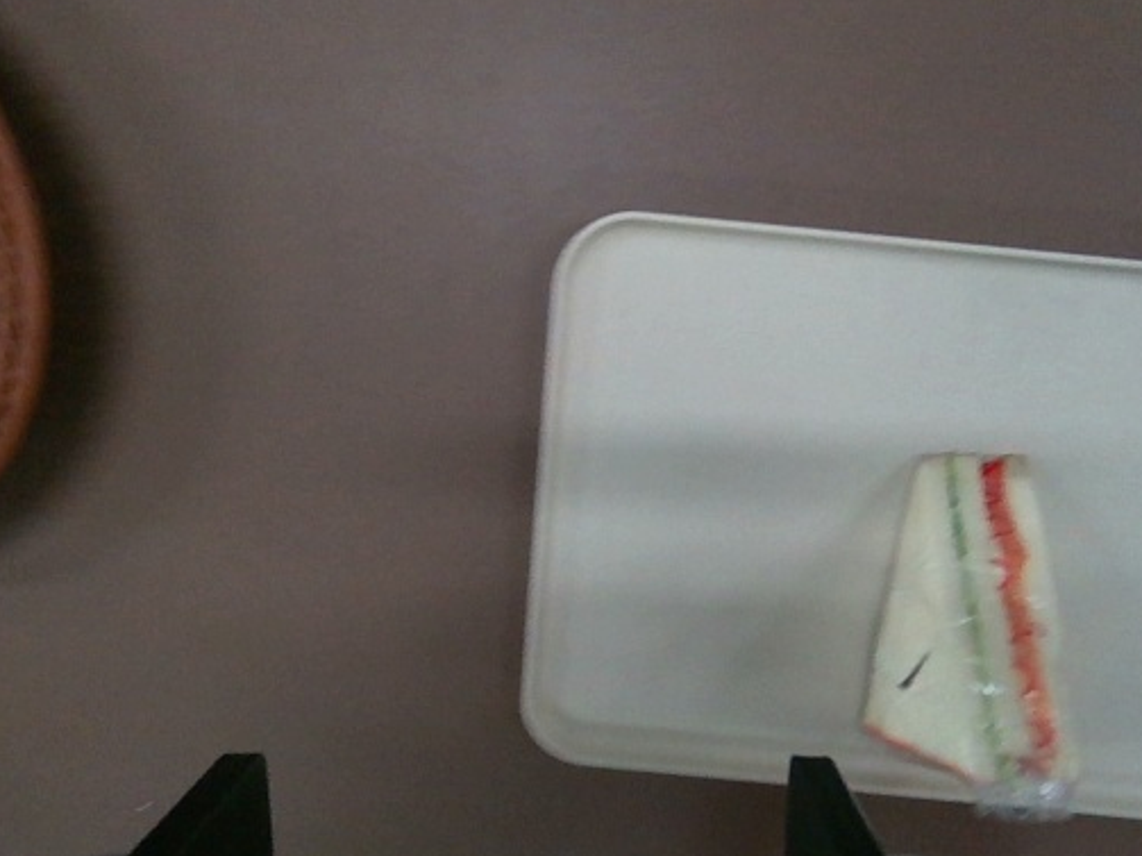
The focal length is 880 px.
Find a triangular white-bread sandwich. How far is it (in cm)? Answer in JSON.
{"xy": [966, 698], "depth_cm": 35.8}
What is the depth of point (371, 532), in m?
0.426
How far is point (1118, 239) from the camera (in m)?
0.376
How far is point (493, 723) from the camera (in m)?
0.448
